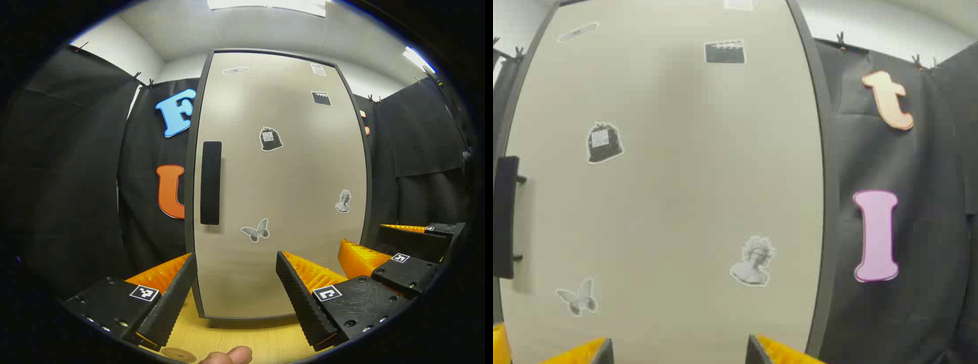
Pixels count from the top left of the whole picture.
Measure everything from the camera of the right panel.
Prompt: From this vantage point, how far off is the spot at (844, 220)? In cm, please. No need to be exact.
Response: About 91 centimetres

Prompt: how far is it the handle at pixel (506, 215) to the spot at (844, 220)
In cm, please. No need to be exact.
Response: About 92 centimetres

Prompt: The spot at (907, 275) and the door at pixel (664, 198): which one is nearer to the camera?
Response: The door at pixel (664, 198)

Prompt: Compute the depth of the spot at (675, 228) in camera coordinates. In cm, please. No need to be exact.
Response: About 25 centimetres

